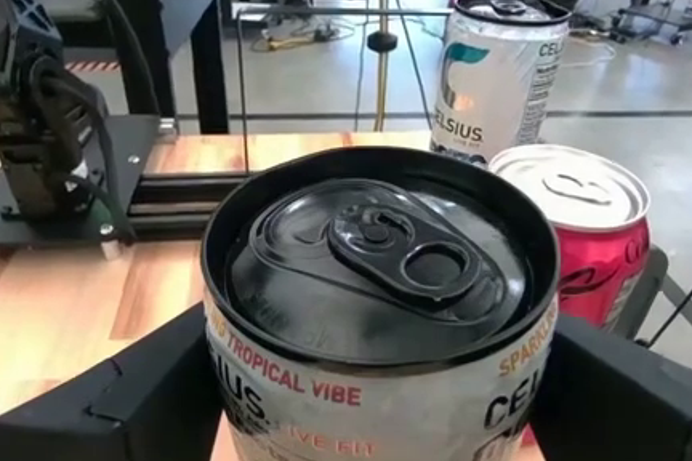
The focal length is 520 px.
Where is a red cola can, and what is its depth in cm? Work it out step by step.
Pixel: (591, 197)
Endpoints: (551, 144), (627, 297)
Size in pixels = √((627 - 551)² + (297 - 144)²) = 171 px
Physical size ≈ 6.4 cm
Distance = focal length · physical size / size in pixels = 520 · 6.4 / 171 = 19.5 cm
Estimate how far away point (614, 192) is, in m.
0.182
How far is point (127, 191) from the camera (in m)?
0.428
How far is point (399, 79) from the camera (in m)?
3.055
